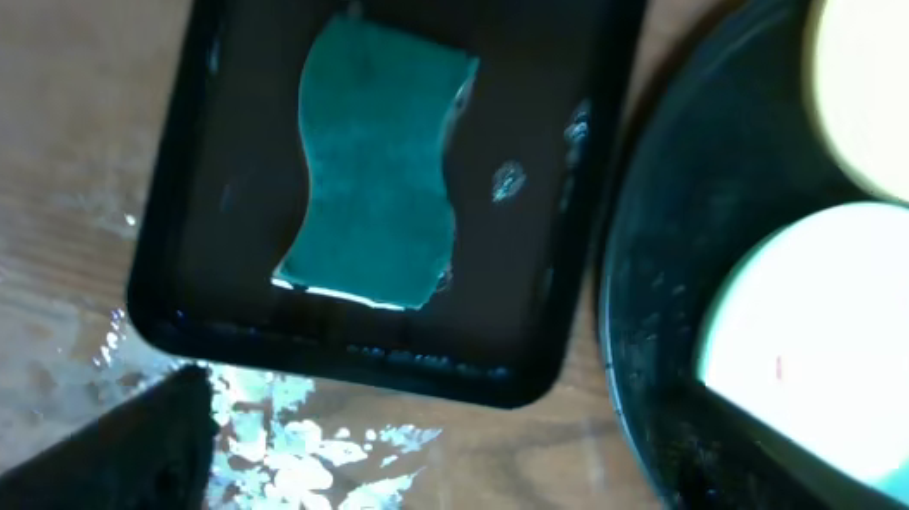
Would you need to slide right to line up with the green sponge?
no

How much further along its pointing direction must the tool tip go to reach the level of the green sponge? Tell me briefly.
15.8 cm ahead.

